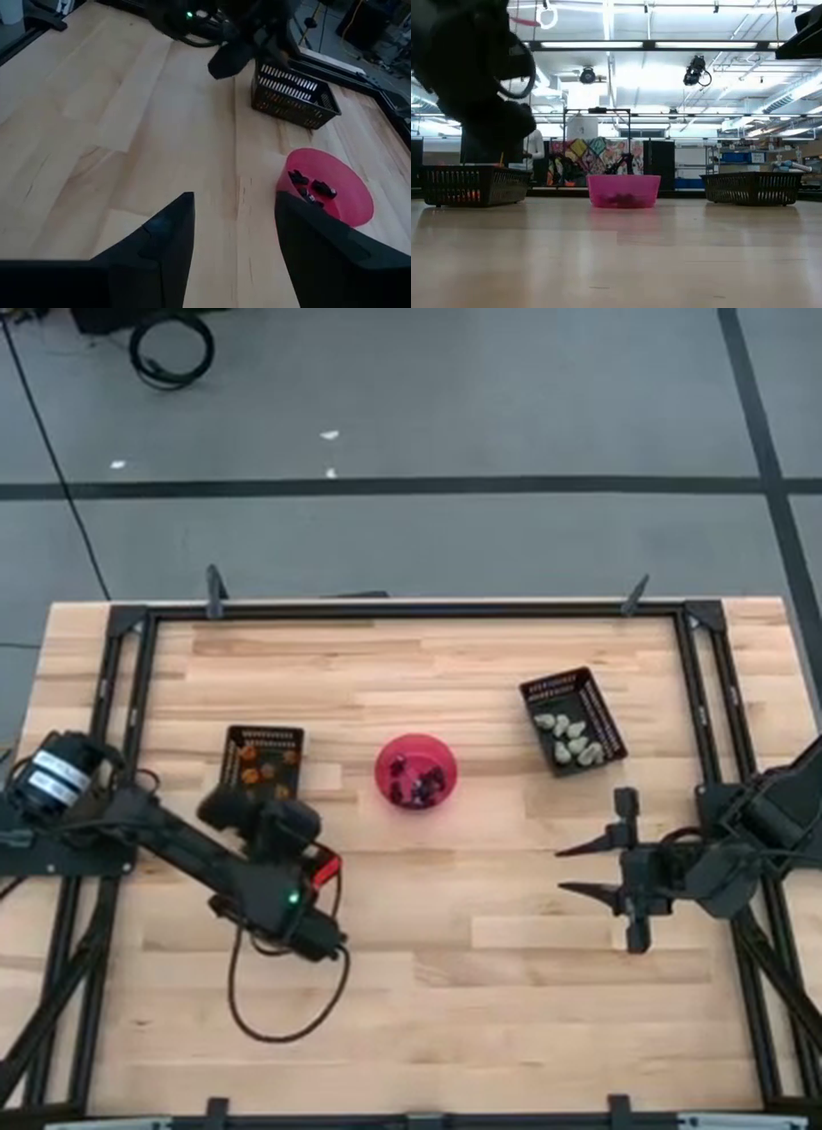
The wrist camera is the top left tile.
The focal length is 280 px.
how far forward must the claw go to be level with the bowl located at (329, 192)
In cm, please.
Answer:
24.4 centimetres forward.
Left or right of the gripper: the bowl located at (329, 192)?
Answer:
For the bowl located at (329, 192), it's right.
